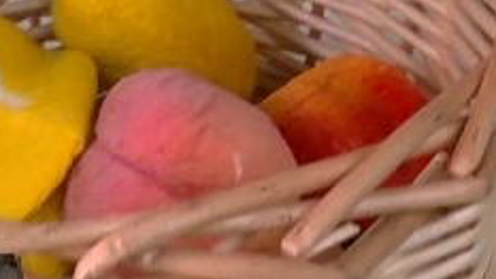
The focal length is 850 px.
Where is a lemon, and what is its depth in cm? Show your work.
Location: (133, 3)
Opposite edges: (53, 1), (241, 22)
Span in the image = sqrt((241 - 53)^2 + (22 - 1)^2) = 189 px
Real span ≈ 6.0 cm
Depth = focal length * real span / span in the image = 850 * 6.0 / 189 = 27.0 cm
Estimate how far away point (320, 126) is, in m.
0.226
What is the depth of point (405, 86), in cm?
23.5
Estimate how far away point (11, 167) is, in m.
0.216
